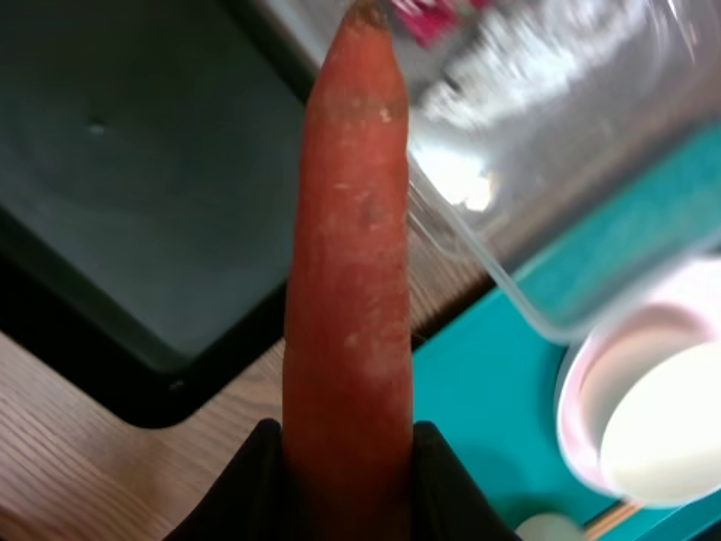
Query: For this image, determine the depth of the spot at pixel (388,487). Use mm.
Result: Around 74 millimetres.
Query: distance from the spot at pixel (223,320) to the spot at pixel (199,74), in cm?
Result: Straight line: 13.3 centimetres.
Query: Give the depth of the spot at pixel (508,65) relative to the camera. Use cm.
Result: Around 25.9 centimetres.
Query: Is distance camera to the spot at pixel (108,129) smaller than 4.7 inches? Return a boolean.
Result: False
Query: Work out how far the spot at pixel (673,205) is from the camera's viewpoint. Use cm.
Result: It's 30.7 centimetres away.
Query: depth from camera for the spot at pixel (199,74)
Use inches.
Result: Somewhere near 9.2 inches.
